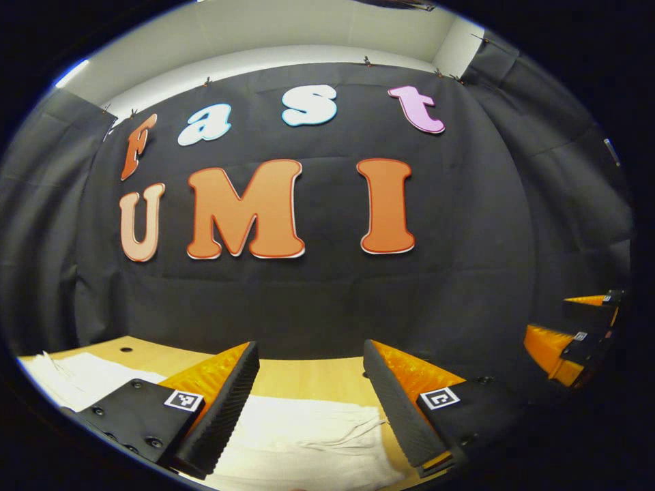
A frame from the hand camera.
How far is the spot at x=157, y=356 from the wooden table at x=310, y=378?
A. 0.398m
B. 0.574m
B.
Determine the distance from the spot at x=298, y=407 to the spot at x=380, y=113.
A. 1.026m
B. 0.729m
A.
Say which is nearer to the lens: the wooden table at x=310, y=378 or the spot at x=348, y=112.
A. the wooden table at x=310, y=378
B. the spot at x=348, y=112
A.
